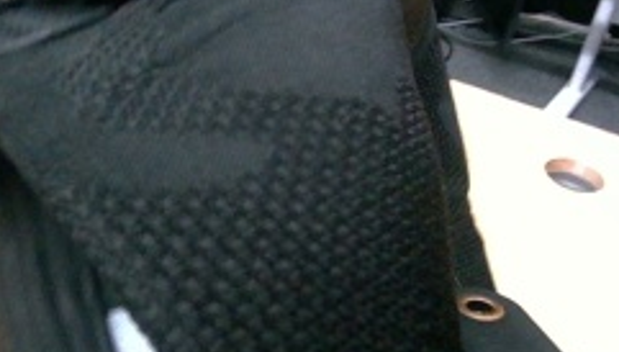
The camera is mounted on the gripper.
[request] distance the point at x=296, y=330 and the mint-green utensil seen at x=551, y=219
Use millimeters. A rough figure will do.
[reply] not visible
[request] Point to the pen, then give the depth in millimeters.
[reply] not found
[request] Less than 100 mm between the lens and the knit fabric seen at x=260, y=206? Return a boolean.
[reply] true
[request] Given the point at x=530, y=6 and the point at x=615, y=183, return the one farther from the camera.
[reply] the point at x=530, y=6
